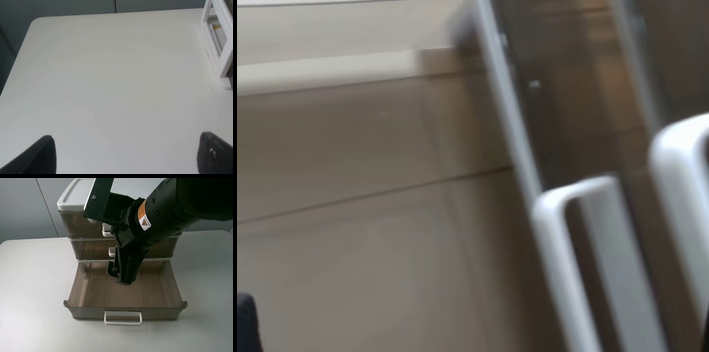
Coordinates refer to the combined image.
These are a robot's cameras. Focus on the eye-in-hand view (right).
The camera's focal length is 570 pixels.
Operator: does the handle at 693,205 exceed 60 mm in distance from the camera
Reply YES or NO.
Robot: YES
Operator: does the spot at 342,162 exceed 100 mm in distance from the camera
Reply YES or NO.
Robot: YES
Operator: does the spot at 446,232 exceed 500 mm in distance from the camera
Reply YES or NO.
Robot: NO
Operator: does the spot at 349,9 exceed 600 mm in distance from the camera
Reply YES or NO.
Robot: NO
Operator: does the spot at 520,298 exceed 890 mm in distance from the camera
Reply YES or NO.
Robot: NO
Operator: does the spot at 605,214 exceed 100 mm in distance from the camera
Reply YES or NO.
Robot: YES
